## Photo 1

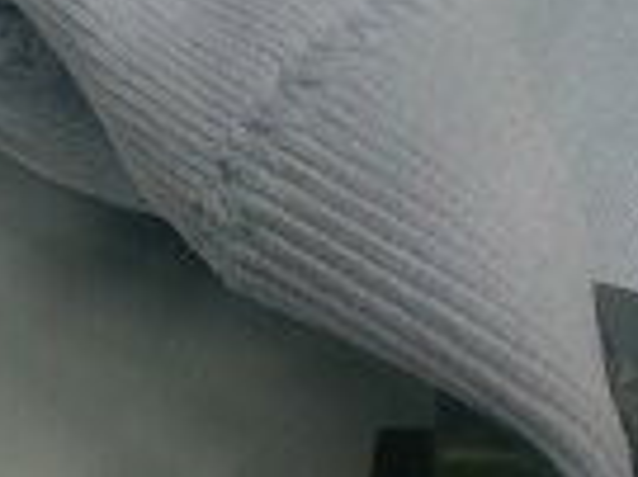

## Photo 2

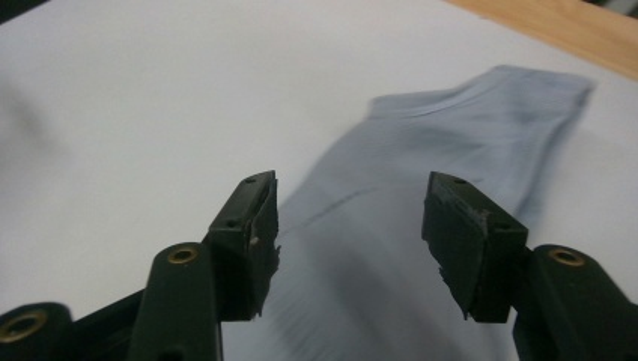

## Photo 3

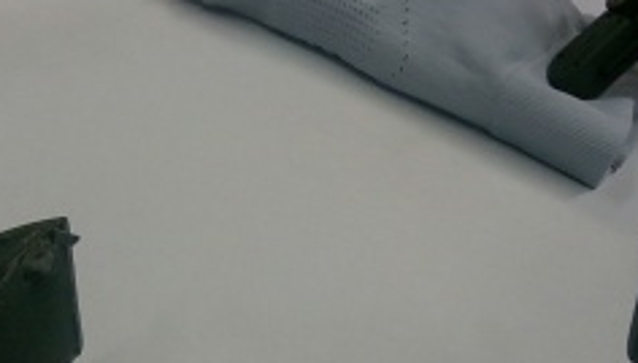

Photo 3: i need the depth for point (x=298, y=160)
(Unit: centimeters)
24.8 cm.

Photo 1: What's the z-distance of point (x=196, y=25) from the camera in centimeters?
9.7 cm.

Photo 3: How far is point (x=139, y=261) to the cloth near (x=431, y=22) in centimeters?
18.5 cm.

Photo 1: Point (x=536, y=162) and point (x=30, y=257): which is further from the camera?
Point (x=30, y=257).

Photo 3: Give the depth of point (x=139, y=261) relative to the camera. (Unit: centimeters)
19.0 cm.

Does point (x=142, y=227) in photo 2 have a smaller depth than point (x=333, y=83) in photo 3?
Yes.

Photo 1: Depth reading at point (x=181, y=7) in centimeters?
9.9 cm.

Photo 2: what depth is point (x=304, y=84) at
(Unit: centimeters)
26.5 cm.

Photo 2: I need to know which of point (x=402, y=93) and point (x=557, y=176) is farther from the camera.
Point (x=402, y=93).

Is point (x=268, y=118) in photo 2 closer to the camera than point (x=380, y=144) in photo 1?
No.

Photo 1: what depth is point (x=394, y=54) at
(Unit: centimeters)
9.5 cm.

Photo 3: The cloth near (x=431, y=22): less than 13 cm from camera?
No.

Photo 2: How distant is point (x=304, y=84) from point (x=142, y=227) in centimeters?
16.0 cm.

